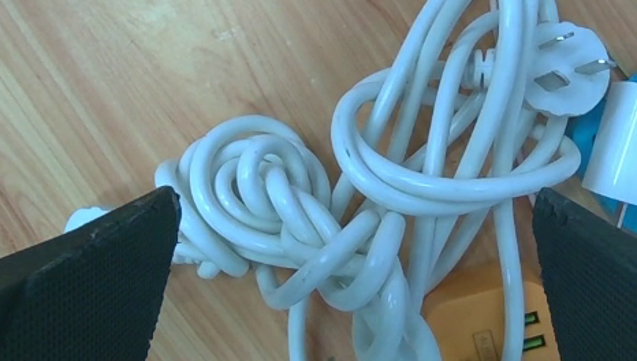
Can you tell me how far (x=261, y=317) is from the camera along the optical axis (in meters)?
0.265

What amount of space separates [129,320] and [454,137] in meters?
0.136

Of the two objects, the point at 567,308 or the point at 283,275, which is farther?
the point at 283,275

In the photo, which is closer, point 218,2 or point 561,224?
point 561,224

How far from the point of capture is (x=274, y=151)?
0.205m

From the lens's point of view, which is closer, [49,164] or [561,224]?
[561,224]

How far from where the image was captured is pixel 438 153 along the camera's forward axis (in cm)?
19.9

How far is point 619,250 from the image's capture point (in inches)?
3.85

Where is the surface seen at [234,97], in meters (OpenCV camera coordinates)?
(-0.035, -0.036, 0.253)

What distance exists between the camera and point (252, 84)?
0.824 feet

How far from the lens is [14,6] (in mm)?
259

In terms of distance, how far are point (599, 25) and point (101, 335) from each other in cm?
21.5

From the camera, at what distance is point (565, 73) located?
19.2cm

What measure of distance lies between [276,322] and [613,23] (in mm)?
191

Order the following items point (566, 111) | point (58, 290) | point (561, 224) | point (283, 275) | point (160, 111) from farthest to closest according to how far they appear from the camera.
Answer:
1. point (160, 111)
2. point (283, 275)
3. point (566, 111)
4. point (561, 224)
5. point (58, 290)

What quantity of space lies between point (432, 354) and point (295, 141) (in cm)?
9.6

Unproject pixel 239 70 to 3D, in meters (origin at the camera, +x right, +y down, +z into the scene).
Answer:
(-0.033, -0.047, 0.251)

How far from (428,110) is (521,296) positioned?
0.080 m

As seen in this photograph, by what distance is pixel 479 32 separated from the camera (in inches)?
8.34

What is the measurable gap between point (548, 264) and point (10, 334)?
0.344 ft

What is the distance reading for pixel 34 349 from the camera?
94 millimetres

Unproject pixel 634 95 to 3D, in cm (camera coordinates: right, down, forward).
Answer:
(11.0, -2.9, 19.3)

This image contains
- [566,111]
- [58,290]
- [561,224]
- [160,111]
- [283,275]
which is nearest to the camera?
[58,290]
